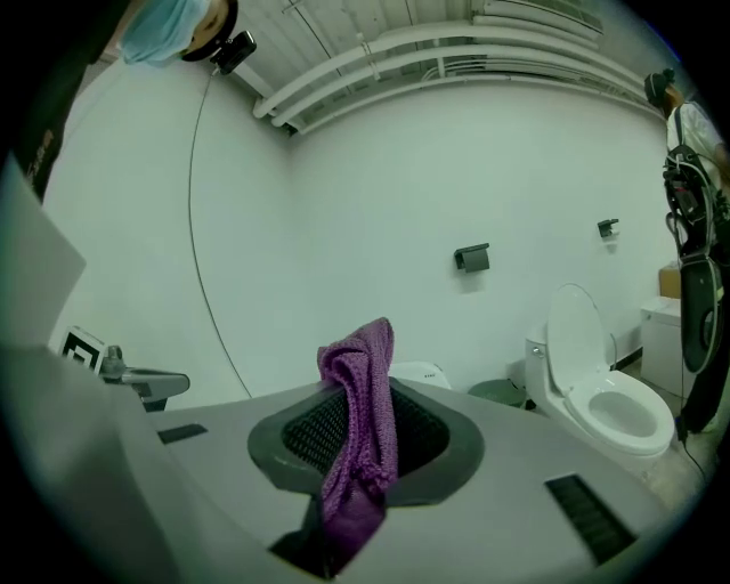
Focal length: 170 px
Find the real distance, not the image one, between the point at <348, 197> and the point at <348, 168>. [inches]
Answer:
10 in
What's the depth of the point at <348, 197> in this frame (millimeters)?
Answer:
1126 mm
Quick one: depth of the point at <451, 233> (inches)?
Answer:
37 in
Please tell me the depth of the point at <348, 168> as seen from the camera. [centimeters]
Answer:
112 cm
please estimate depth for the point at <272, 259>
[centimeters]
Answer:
99 cm
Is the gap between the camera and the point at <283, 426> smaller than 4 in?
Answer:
yes
